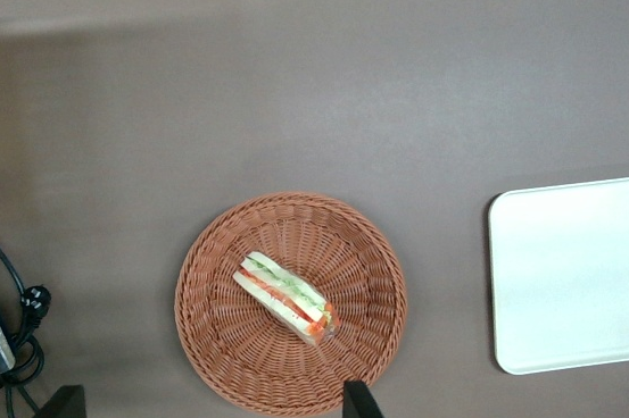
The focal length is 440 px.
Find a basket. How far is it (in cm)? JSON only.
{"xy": [246, 356], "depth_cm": 60.5}
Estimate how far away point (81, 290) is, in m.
0.599
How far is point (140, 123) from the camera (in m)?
0.579
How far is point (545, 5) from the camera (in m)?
0.585
